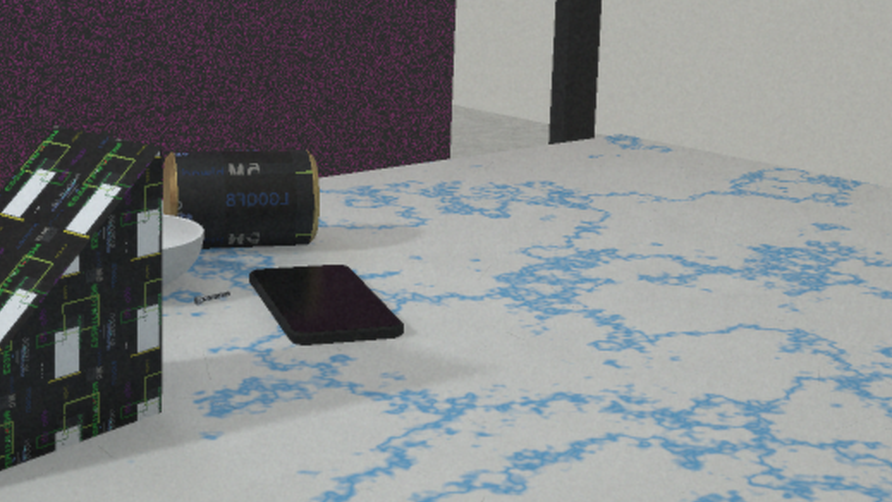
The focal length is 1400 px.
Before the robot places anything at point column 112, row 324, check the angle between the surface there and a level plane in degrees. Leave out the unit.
90
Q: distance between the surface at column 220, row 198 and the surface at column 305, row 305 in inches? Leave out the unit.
6
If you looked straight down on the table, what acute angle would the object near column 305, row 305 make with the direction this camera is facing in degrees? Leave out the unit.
19
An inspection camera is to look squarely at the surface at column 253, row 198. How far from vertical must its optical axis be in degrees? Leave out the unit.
77
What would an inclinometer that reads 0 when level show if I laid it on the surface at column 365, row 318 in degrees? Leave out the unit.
0
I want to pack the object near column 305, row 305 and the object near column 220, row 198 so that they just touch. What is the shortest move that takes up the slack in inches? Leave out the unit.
2
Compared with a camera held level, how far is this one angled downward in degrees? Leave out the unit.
15
